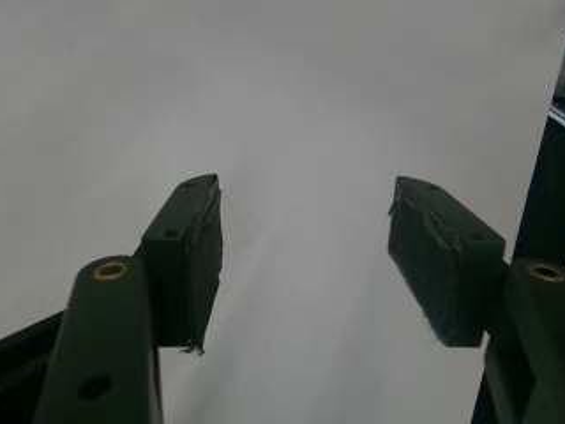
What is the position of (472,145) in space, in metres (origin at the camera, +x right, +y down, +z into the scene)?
(0.117, -0.041, 0.234)

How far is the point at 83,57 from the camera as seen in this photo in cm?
19.4

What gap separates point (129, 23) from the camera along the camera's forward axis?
20.7 cm

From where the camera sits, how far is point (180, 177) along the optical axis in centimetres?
18.3

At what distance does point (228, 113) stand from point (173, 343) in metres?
0.142

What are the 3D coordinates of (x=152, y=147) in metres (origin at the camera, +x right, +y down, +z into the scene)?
(-0.063, -0.031, 0.185)

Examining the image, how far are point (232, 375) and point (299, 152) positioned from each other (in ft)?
0.370

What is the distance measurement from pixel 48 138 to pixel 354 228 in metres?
0.151

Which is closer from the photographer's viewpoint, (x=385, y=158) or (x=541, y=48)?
(x=385, y=158)

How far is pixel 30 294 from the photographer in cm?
15.1

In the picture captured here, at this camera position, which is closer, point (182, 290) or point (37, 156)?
point (182, 290)

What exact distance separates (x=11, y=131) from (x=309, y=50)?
163 mm

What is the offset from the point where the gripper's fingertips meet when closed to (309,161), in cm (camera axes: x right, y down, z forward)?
(1.0, -2.2, 9.5)

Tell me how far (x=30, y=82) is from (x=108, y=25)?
51mm

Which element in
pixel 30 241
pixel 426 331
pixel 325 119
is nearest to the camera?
pixel 30 241

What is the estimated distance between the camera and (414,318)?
185mm

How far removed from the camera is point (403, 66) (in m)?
0.245

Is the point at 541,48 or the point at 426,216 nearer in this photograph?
the point at 426,216

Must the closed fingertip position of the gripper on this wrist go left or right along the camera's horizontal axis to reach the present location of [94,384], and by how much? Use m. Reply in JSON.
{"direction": "left", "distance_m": 0.031}

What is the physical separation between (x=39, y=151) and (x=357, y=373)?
174 millimetres

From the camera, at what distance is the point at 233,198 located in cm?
18.6

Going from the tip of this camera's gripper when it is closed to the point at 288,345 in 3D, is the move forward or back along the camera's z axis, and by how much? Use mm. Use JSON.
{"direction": "forward", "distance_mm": 59}

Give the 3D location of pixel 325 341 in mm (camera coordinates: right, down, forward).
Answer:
(19, 58, 172)

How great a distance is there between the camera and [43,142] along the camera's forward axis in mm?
173

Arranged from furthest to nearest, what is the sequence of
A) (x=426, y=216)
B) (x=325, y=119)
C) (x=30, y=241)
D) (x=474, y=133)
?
(x=474, y=133)
(x=325, y=119)
(x=30, y=241)
(x=426, y=216)

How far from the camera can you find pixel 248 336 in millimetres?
165

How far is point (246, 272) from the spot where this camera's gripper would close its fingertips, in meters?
0.077
